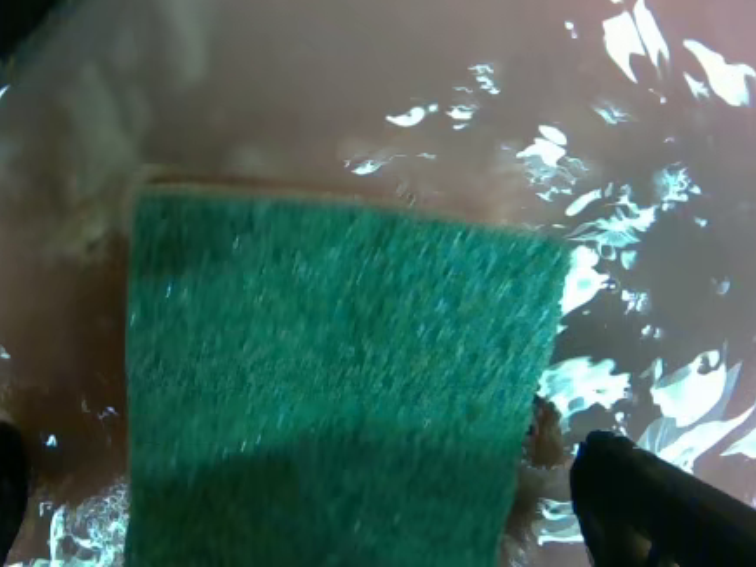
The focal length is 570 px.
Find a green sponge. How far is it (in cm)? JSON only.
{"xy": [343, 326], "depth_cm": 9.1}
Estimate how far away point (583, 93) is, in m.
0.093
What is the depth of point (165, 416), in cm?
9.1
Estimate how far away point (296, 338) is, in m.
0.090
